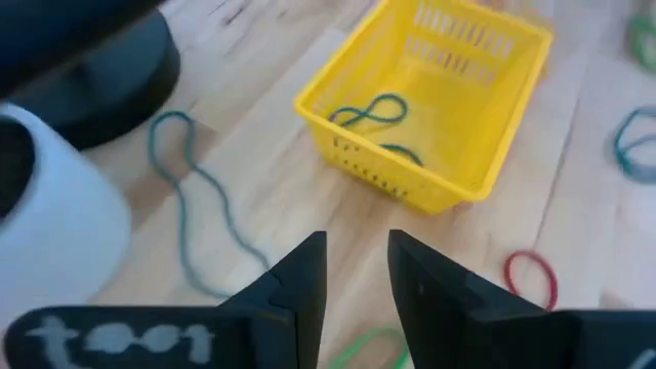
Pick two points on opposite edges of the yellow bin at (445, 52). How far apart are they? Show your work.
Physical size ≈ 11.3 cm
Opposite edges: (334, 56), (515, 132)
Size in pixels = sqrt((515 - 334)^2 + (132 - 56)^2) = 196 px
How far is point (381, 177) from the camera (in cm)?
20.4
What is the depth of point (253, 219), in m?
0.211
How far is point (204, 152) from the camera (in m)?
0.233
